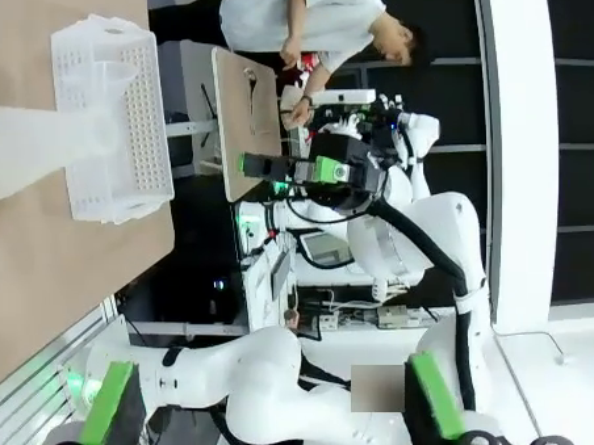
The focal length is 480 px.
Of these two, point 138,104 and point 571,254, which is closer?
point 138,104

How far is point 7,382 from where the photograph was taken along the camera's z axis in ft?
1.964

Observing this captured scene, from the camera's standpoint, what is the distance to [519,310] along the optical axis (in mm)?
4745

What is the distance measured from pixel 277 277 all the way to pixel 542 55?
3756 millimetres

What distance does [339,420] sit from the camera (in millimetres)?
737

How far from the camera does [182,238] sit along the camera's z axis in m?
2.438

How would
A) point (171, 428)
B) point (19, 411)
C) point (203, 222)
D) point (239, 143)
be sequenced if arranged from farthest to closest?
point (203, 222), point (239, 143), point (171, 428), point (19, 411)

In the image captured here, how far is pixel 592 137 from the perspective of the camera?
14.312 ft

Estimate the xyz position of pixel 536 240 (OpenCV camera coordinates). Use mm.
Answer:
(2531, 177, 4588)

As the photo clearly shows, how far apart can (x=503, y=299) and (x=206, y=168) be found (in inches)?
137.01

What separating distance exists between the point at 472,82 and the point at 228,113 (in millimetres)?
3691

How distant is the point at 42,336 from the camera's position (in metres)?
0.530

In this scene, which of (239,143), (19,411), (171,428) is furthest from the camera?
(239,143)

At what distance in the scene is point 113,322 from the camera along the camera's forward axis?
91.4cm

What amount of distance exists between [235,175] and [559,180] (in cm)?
400.7

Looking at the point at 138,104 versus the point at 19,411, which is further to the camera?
the point at 138,104

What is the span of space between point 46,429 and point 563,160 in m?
5.086

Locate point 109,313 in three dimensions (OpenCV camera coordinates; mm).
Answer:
(-387, 187, 921)

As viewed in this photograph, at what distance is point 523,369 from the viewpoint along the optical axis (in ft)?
12.870

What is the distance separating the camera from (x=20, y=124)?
0.421 m

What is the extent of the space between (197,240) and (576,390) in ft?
11.110

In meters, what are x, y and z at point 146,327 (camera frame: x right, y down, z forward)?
(-0.692, 0.484, 2.083)
